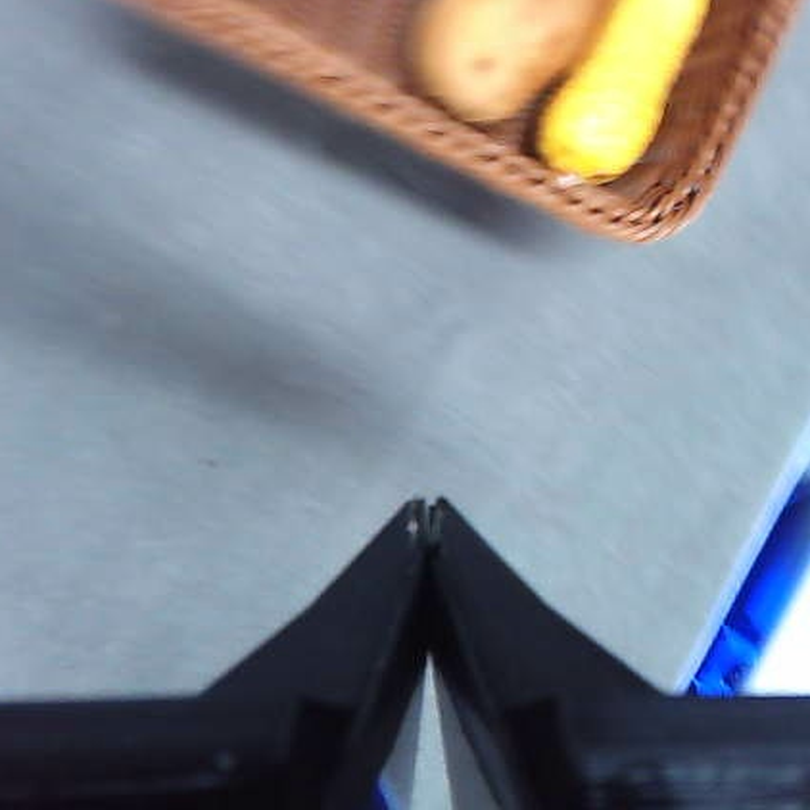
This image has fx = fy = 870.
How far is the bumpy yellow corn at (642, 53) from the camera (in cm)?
43.5
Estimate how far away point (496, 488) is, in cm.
44.0
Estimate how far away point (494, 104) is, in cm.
43.7
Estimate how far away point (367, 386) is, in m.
0.462
